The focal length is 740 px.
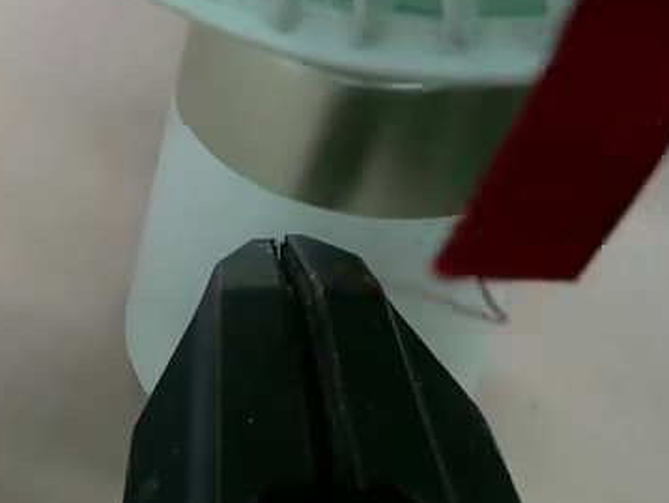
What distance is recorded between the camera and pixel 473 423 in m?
0.068

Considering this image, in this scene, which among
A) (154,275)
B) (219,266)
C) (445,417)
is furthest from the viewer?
(154,275)

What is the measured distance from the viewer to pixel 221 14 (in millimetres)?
71

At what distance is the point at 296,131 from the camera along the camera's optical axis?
0.098 m

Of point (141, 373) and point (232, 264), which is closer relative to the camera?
point (232, 264)

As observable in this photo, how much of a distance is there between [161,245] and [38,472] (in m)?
0.045

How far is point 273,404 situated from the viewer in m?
0.063

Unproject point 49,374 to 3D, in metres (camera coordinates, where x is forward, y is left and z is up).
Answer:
(0.137, 0.055, -0.024)

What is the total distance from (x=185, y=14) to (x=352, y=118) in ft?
0.092

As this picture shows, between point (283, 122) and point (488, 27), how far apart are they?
0.112 ft

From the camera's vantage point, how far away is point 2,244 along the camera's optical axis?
0.157m

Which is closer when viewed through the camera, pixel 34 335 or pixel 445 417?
pixel 445 417

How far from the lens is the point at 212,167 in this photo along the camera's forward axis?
4.28 inches

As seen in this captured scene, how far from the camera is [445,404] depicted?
6.8 centimetres

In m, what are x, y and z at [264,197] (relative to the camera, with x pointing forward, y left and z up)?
(0.105, 0.010, 0.008)

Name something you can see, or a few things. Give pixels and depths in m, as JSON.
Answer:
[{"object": "red strap", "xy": [619, 45], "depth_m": 0.066}]

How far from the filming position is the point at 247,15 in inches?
2.78
